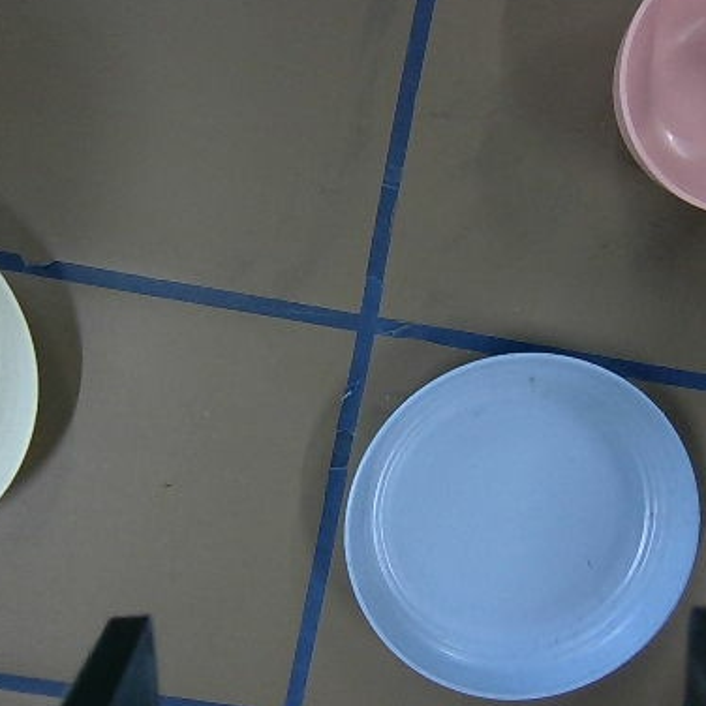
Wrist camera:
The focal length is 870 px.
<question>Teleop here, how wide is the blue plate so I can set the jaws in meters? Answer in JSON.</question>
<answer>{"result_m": 0.202}</answer>
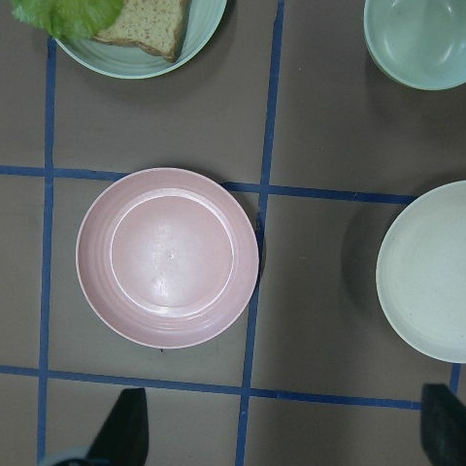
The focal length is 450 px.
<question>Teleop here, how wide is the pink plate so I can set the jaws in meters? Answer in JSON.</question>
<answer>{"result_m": 0.204}</answer>
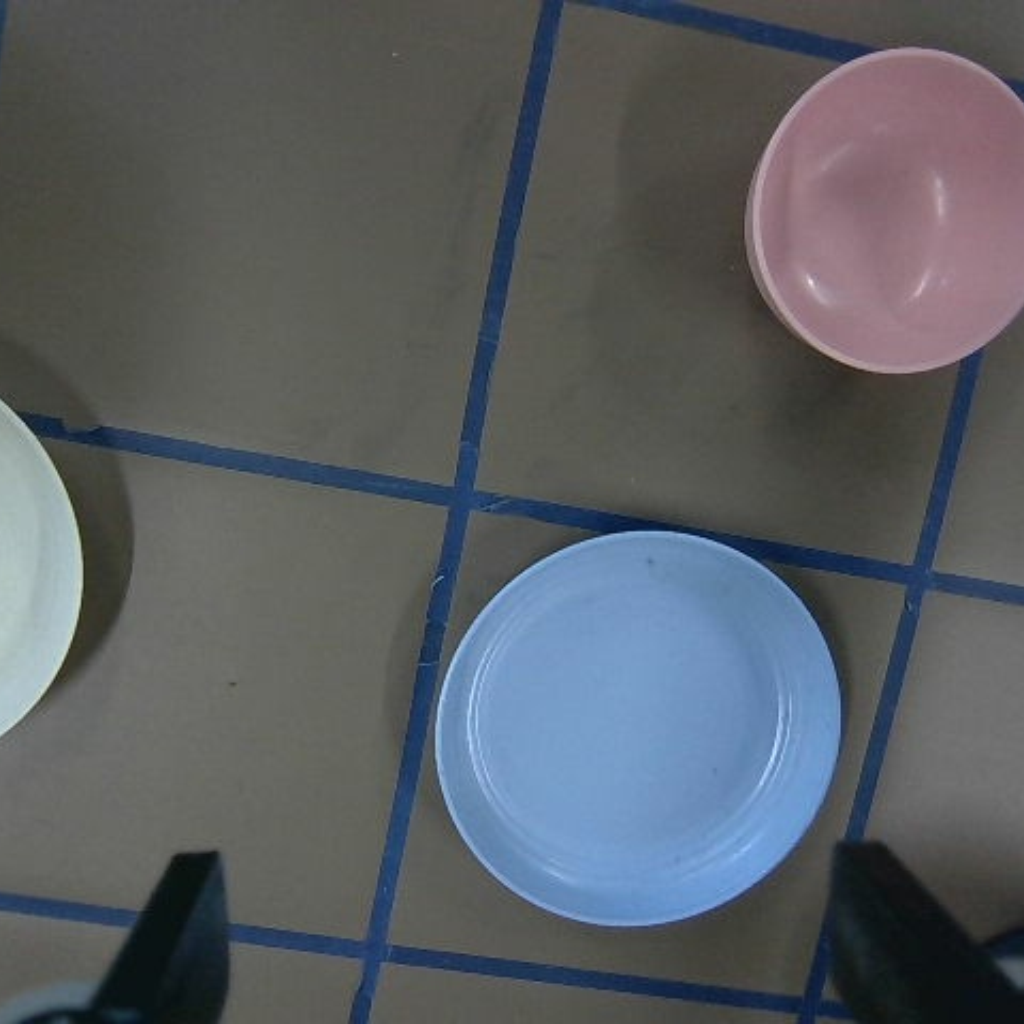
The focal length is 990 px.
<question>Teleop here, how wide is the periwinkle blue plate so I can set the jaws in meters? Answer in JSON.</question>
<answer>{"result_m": 0.201}</answer>
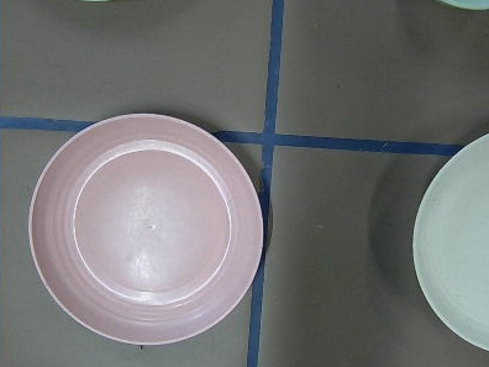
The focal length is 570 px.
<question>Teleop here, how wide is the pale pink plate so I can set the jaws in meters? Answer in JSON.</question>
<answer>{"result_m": 0.203}</answer>
